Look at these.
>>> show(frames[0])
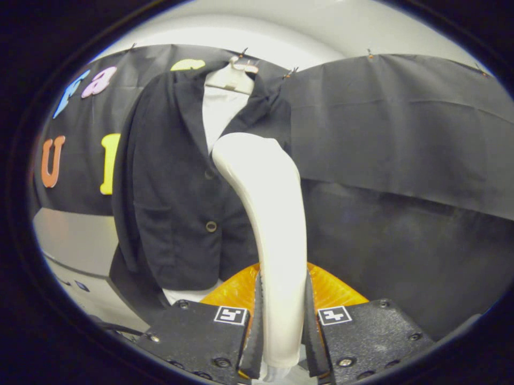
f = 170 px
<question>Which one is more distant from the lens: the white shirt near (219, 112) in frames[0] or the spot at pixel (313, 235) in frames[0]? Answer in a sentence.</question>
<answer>The spot at pixel (313, 235) in frames[0] lies farther out.</answer>
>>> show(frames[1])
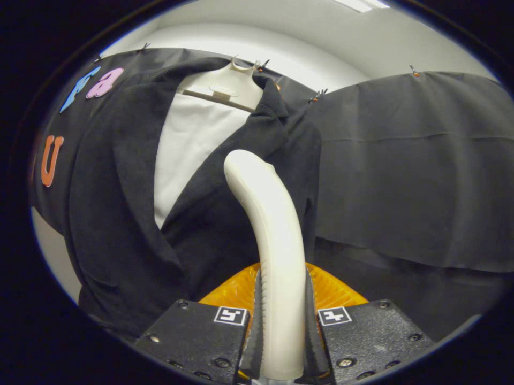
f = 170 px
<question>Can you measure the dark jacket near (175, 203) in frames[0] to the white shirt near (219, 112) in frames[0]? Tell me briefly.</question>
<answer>Around 24.7 cm, point to point.</answer>
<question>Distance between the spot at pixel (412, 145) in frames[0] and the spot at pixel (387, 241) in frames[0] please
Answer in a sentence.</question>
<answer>It's about 36.8 cm.</answer>
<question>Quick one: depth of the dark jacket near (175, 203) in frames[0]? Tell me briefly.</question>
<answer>32.1 cm from the camera.</answer>
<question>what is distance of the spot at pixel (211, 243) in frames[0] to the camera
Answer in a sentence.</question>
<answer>It's about 35.8 cm away.</answer>
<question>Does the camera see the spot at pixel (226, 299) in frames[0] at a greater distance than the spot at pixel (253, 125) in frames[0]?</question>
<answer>No.</answer>
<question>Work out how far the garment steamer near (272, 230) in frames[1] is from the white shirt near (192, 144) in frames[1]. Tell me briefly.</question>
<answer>15.1 cm</answer>
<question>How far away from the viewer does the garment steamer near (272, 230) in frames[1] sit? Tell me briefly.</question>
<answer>11.0 cm, roughly.</answer>
